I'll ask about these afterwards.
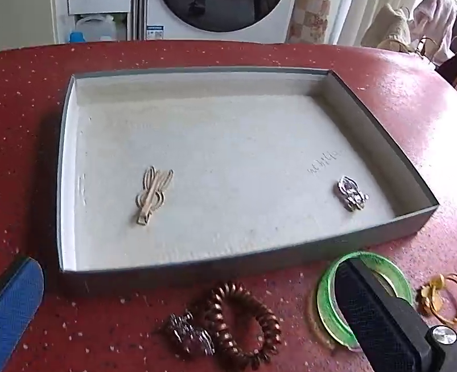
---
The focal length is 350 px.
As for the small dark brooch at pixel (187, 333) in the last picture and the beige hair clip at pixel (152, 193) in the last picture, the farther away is the beige hair clip.
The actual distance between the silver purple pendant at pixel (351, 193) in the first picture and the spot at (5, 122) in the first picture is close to 13 inches.
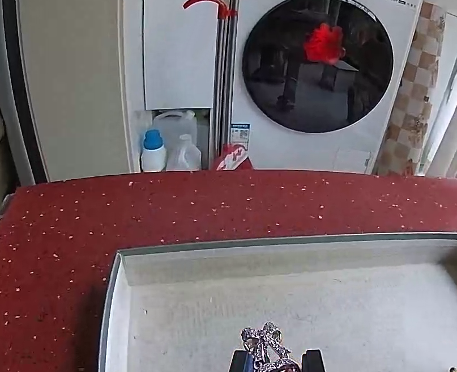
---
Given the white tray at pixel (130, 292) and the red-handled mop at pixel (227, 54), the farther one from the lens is the red-handled mop.
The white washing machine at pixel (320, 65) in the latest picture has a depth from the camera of 42 inches.
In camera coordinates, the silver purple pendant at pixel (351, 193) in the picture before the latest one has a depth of 12 inches.
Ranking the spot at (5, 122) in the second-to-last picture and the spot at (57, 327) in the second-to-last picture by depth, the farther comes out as the spot at (5, 122) in the second-to-last picture.
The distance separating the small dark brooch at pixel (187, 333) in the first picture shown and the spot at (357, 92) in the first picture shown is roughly 15 inches.
